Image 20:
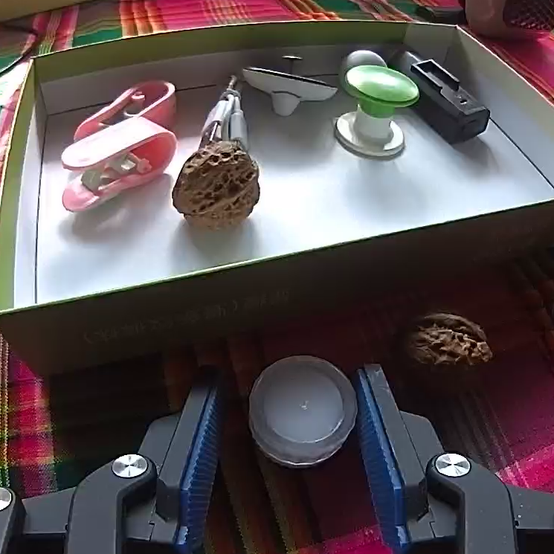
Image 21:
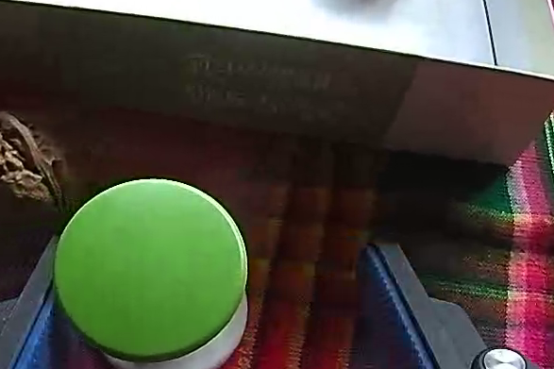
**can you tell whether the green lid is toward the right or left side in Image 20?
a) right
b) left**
a) right

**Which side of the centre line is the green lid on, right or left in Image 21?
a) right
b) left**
b) left

